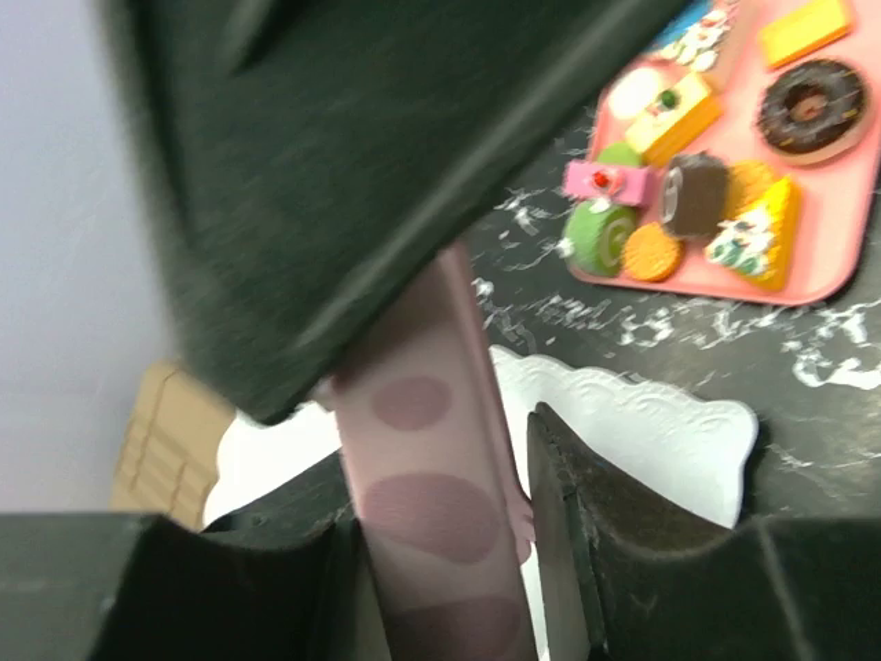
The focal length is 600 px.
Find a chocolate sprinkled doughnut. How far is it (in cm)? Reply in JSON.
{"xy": [815, 103], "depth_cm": 39.4}
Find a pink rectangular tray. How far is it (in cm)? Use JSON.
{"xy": [834, 182], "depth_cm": 39.3}
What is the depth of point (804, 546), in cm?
3.2
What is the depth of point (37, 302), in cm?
53.3
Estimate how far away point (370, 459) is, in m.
0.079
